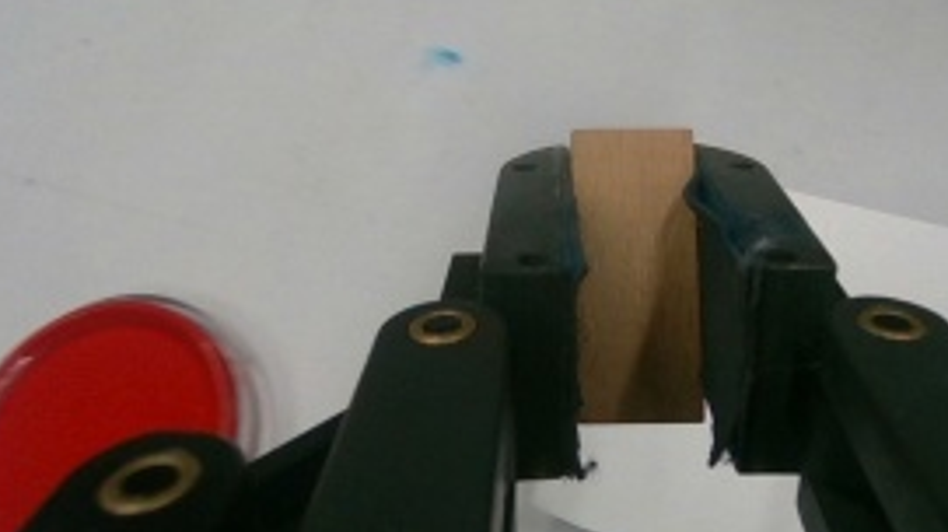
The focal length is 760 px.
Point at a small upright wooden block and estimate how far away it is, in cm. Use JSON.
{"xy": [634, 271], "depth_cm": 10.1}
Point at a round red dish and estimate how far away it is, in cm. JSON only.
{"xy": [92, 411], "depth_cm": 19.6}
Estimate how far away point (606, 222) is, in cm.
10.1
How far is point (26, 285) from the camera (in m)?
0.227
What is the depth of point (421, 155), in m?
0.227
